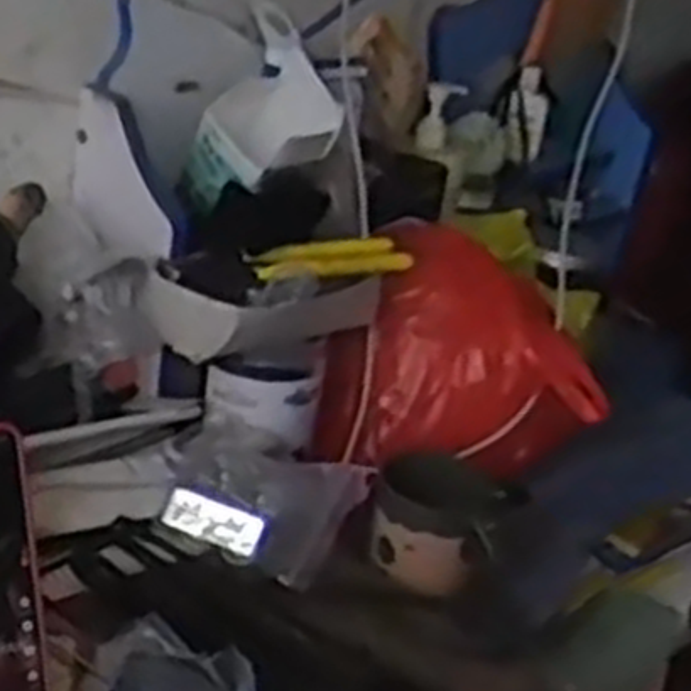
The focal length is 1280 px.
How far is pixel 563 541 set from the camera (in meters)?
1.17

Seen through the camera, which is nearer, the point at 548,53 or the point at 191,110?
the point at 191,110

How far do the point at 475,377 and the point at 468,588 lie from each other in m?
0.21

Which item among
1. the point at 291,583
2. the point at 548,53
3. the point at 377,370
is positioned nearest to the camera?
the point at 291,583

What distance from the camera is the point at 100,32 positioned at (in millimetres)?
1008

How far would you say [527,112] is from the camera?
1398 millimetres

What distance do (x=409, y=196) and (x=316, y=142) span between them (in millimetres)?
165

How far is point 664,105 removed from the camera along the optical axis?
134.1 centimetres

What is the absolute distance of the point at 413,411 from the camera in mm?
1058

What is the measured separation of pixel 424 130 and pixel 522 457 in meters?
0.35

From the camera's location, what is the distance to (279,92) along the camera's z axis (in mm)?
1057

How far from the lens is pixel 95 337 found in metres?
0.95

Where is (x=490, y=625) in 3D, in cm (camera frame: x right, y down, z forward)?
(10.2, 19.8, 90.9)

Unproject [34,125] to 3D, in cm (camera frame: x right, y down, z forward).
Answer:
(-24.6, -17.4, 100.3)

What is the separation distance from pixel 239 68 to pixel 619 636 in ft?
2.09

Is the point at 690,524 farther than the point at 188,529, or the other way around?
the point at 690,524

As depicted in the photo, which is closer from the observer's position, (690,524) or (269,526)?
(269,526)

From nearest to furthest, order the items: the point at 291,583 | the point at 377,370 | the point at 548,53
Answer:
the point at 291,583
the point at 377,370
the point at 548,53

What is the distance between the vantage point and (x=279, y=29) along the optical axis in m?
1.08

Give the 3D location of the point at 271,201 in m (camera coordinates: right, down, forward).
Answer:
(-0.064, -0.121, 1.091)

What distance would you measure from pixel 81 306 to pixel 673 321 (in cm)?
85.5

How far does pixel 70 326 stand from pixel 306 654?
0.32m

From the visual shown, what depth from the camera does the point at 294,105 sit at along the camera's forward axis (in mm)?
1055
